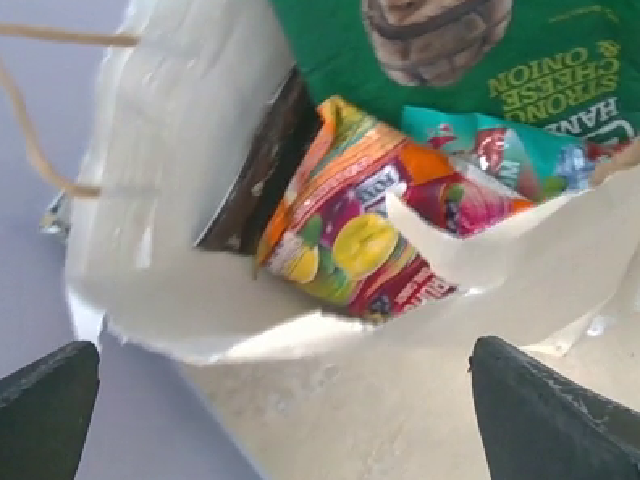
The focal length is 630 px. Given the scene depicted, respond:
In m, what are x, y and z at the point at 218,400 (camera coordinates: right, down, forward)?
(-0.093, 0.148, 0.578)

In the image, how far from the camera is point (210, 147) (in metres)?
0.337

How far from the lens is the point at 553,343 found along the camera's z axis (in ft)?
1.478

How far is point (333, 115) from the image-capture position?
0.314m

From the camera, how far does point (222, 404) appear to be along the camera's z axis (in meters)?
0.576

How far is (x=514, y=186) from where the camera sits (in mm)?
348

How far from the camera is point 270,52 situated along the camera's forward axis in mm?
328

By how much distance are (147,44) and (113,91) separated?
2.5 centimetres

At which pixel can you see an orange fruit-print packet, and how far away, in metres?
(351, 225), 0.338 metres

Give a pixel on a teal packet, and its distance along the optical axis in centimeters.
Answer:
[505, 152], 34.7 centimeters

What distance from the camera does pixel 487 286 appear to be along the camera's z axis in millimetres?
222

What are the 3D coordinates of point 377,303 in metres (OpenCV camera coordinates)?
(0.033, 0.036, 0.360)

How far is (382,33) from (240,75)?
7.7 cm

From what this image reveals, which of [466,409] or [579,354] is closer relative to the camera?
[579,354]

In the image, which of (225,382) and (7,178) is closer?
(225,382)

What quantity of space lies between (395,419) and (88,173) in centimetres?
32.8

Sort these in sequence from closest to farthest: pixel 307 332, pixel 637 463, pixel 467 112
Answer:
pixel 637 463 < pixel 307 332 < pixel 467 112

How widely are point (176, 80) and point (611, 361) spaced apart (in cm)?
34.7

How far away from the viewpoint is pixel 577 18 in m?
0.319
